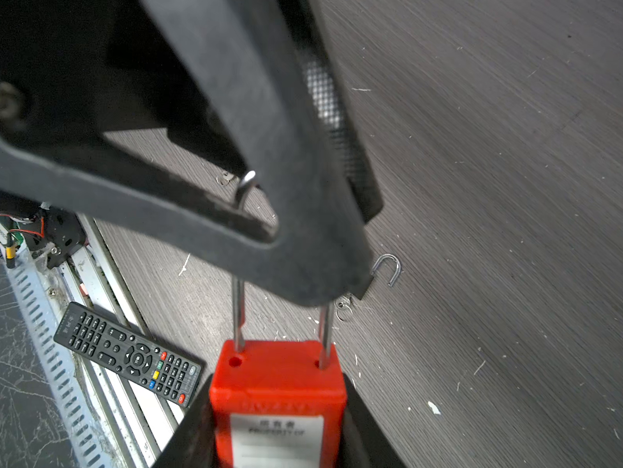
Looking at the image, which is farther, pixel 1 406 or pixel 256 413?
pixel 1 406

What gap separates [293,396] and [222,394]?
0.065ft

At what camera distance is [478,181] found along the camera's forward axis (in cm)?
31.2

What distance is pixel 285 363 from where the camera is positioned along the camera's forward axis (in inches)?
3.21

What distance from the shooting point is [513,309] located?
0.283 meters

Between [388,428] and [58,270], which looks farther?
[58,270]

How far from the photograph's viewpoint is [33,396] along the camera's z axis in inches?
10.62

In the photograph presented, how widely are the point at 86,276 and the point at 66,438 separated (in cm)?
17.2

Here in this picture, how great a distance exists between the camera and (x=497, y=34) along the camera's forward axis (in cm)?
34.9

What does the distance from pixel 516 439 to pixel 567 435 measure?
0.134 ft

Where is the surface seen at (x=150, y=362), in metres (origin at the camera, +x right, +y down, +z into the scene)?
(-0.176, 0.132, 0.264)

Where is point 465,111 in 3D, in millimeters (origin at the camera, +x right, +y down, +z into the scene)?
(173, -131, 329)

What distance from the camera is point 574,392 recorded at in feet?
0.878

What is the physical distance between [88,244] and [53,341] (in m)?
0.117

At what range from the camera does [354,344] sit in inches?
10.98

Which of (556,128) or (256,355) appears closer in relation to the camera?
(256,355)

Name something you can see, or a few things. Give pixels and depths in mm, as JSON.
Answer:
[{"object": "red padlock", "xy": [278, 385], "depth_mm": 74}]

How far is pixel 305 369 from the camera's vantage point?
0.262ft
